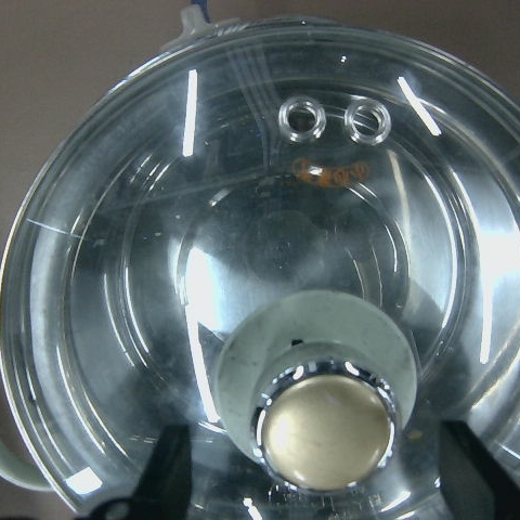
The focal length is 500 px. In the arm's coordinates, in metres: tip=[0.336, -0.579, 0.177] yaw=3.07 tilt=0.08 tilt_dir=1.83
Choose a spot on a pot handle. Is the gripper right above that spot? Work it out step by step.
Pot handle: at (18, 471)
Where the gripper would land: (312, 441)
Error right in the image ≈ -0.124 m
Error up in the image ≈ -0.042 m
Image right, in the arm's axes = (cos(yaw), sin(yaw)) = (cos(3.07), sin(3.07)) = (-0.997, 0.072)
Image up, in the arm's axes = (-sin(yaw), cos(yaw)) = (-0.072, -0.997)
Move = error right · image right + error up · image up = -0.124 · (-0.997, 0.072) + (-0.042) · (-0.072, -0.997) = (0.127, 0.033) m
New position = tip + move = (0.336, -0.579) + (0.127, 0.033) = (0.463, -0.546) m
Length of the move = √(0.127² + 0.033²) = 0.131 m
Lined up (within 0.02 m)? 0.131 ≥ 0.02, so no
